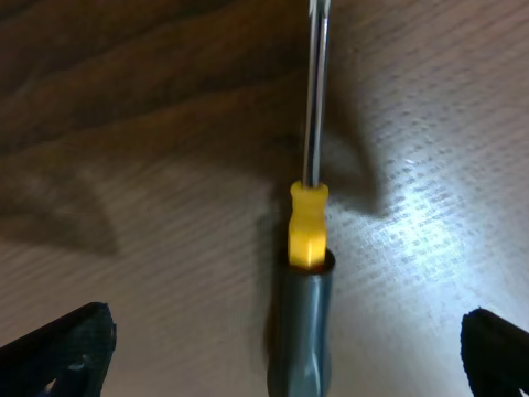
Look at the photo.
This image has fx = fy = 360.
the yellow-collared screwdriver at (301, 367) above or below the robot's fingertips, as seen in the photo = below
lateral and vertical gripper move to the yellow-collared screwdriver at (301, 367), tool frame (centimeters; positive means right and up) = [0.5, -2.9]
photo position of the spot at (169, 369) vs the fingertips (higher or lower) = lower
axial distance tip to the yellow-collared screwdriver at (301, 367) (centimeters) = 1.0
